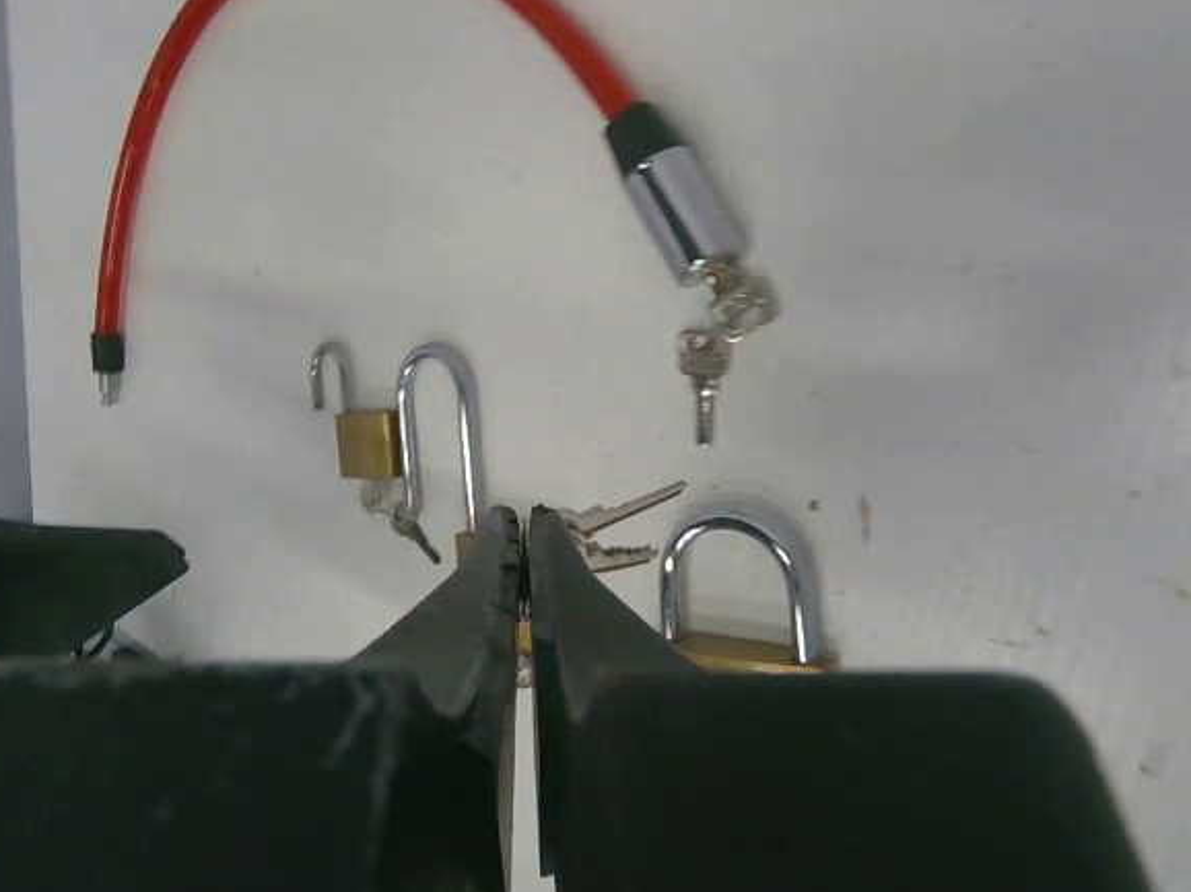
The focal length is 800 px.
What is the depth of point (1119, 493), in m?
0.214
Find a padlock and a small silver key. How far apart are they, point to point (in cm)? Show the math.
Padlock: at (707, 645), depth: about 28.5 cm
Small silver key: at (703, 351), depth: about 27.6 cm
Gap in the image plane: about 10.4 cm
Depth gap = 28.5 - 27.6 = 0.9 cm
Total distance = sqrt(gap in the image plane^2 + depth gap^2) = sqrt(10.4^2 + 0.9^2) = 10.4 cm
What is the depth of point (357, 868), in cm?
2.9
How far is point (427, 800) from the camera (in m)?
0.041
